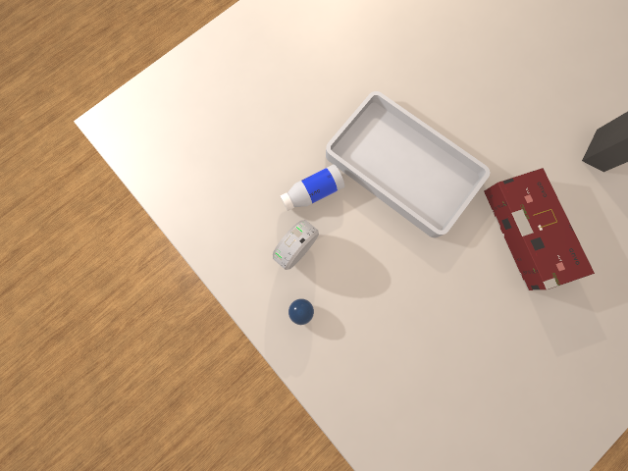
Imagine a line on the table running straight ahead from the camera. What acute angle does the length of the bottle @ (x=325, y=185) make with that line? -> ~66°
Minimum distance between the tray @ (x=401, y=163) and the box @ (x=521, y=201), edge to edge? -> ~0.5in
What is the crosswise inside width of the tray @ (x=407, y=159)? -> ~5.5in
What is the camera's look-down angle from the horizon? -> ~79°
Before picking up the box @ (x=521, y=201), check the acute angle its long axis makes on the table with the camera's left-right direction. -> ~72°
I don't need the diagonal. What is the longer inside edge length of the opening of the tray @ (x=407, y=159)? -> ~9.7in
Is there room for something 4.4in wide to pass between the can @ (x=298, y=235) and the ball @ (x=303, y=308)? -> no
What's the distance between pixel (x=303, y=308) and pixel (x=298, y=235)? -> ~4.7in
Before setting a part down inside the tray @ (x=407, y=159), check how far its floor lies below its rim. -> ~0.9in
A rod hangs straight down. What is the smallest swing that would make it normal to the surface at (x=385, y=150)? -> ~0°
